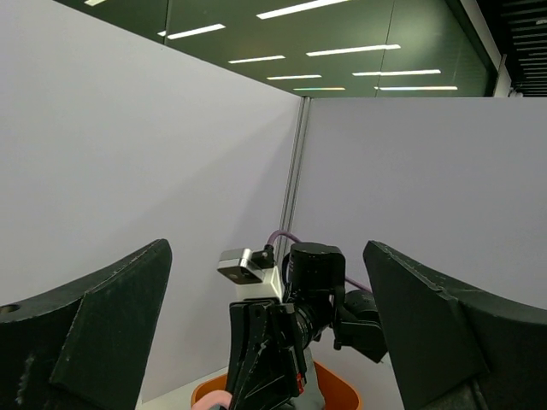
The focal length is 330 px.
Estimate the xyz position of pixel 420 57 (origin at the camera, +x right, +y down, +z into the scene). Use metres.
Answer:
(1.039, -1.071, 2.348)

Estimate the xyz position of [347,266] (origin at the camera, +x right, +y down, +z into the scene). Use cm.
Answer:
(22.0, 17.5, 100.8)

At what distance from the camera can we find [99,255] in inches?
28.68

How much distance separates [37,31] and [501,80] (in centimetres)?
382.7

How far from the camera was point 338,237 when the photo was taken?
1.030 m

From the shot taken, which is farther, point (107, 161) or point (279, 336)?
point (107, 161)

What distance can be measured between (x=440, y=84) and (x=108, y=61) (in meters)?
2.753

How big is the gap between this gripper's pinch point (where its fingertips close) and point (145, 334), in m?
0.060

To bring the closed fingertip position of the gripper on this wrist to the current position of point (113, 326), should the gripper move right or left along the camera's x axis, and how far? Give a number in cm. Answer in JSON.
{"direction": "left", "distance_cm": 4.5}

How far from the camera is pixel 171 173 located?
0.808 m

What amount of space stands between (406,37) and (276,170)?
5.547 feet

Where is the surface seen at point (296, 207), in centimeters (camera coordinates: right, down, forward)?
(7.3, -0.3, 114.2)

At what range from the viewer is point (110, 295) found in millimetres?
93

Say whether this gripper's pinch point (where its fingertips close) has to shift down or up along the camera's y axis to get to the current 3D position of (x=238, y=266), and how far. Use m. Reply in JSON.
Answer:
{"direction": "down", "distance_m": 0.041}

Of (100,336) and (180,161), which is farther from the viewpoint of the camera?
(180,161)

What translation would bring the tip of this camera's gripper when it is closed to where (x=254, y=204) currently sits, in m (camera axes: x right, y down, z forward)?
(-0.062, -0.030, 0.893)

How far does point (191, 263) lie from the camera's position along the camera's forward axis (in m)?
0.916

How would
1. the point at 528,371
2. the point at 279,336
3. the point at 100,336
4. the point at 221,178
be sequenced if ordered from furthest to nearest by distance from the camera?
the point at 221,178 → the point at 279,336 → the point at 100,336 → the point at 528,371

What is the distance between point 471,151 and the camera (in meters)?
0.781

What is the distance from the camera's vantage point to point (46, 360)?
0.067m

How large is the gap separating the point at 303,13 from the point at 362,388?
1.521m

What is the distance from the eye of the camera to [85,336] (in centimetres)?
8.1

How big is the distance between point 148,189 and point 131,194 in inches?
1.64

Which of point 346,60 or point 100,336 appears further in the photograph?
point 346,60

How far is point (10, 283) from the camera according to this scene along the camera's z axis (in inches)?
24.34

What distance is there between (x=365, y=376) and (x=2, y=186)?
993mm

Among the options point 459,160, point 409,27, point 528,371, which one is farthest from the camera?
point 409,27
